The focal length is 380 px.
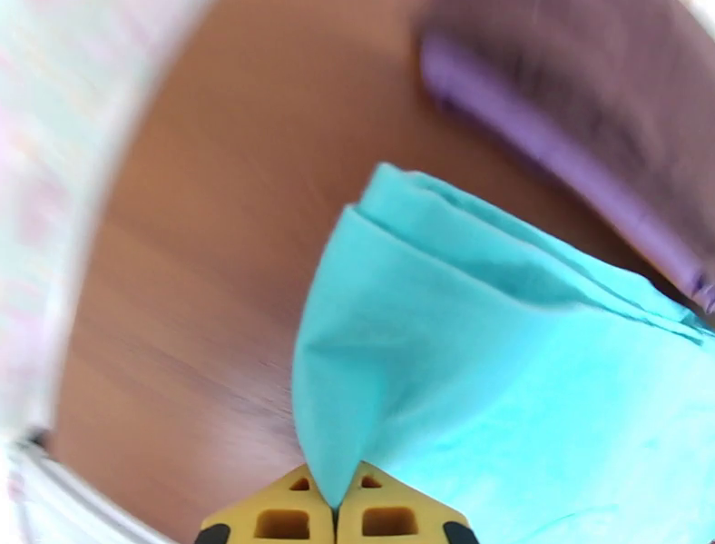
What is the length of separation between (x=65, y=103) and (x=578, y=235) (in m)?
0.369

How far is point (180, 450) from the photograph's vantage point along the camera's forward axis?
9.00 inches

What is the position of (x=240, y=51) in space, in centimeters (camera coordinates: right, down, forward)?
(-7.6, -14.9, 21.5)

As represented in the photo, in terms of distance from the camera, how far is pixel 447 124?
0.712 feet

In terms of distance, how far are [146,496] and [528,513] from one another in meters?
0.291

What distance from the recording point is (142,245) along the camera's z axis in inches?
8.74

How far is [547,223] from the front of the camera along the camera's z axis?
219mm

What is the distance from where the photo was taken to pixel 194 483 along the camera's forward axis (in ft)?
0.754

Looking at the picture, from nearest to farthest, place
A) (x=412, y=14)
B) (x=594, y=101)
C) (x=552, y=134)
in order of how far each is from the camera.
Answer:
(x=594, y=101) → (x=552, y=134) → (x=412, y=14)

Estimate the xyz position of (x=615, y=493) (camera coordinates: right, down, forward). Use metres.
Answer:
(0.204, 0.168, 0.201)

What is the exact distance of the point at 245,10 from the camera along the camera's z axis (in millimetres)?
213

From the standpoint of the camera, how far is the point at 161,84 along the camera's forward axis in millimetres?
216

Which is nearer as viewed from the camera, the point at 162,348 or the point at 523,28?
the point at 523,28

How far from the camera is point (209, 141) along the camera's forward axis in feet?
0.717

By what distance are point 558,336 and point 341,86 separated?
19.2cm

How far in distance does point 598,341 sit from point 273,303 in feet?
0.640

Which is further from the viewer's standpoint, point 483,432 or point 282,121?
point 282,121

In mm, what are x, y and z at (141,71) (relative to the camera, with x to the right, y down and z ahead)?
(-181, -173, 250)

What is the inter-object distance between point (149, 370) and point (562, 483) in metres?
0.293

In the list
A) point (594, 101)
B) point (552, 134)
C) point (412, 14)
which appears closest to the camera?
point (594, 101)

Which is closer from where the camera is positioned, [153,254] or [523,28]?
[523,28]

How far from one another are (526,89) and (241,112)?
0.559 ft

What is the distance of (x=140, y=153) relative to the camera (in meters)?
0.219
